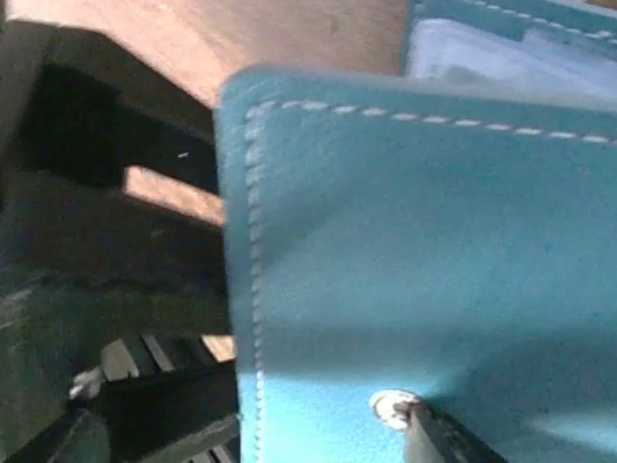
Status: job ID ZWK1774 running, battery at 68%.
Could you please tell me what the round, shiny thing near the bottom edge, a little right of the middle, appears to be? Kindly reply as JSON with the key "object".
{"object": "metal snap"}
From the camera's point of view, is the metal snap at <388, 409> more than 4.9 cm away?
Yep.
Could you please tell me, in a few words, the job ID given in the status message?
The job ID is ZWK1774.
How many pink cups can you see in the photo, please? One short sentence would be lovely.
There are no pink cups in view.
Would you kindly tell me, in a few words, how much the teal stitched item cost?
Sorry, the photo can't show that.
